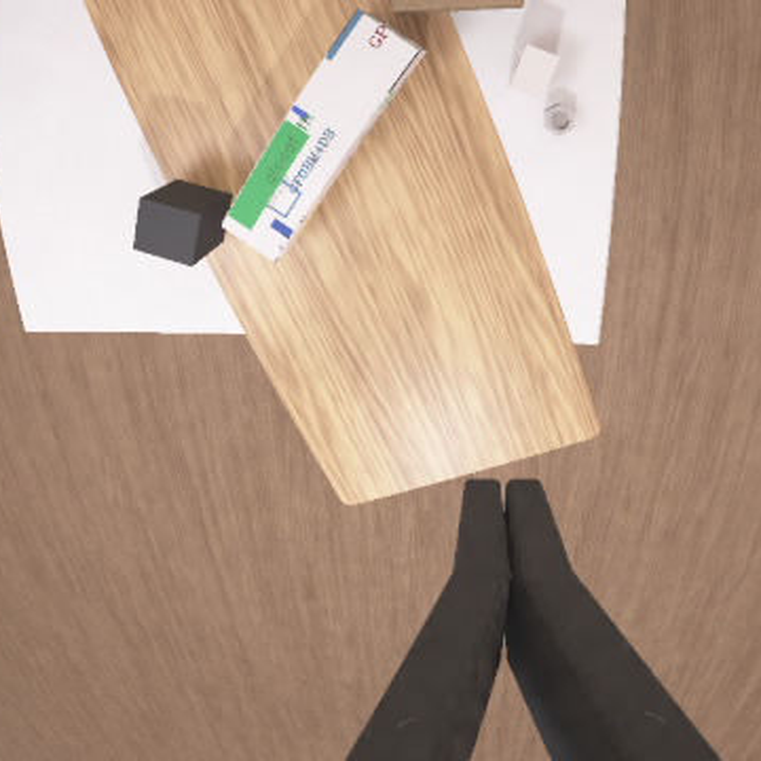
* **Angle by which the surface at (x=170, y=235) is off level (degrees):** 0°
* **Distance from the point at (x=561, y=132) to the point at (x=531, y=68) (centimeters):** 5.0 centimeters
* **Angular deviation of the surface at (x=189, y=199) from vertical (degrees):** 1°
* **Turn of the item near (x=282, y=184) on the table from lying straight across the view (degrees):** 57°
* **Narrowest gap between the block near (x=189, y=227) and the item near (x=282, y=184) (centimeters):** 1.1 centimeters
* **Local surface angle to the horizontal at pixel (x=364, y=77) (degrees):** 0°
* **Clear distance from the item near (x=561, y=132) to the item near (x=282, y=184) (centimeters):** 8.8 centimeters
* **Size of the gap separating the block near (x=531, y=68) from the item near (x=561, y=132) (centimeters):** 0.9 centimeters
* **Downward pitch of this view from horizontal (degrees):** 60°
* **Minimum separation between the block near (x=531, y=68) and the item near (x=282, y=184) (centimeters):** 5.8 centimeters
